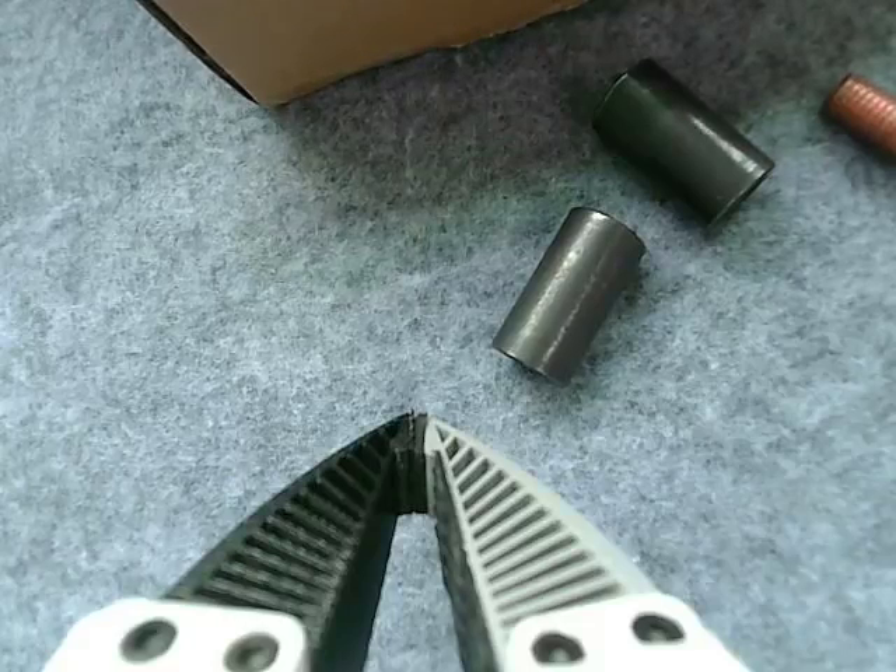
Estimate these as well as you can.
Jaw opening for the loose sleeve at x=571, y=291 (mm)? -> 16 mm
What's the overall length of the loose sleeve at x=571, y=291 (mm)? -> 33 mm
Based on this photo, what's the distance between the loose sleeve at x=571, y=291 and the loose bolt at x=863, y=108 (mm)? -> 66 mm
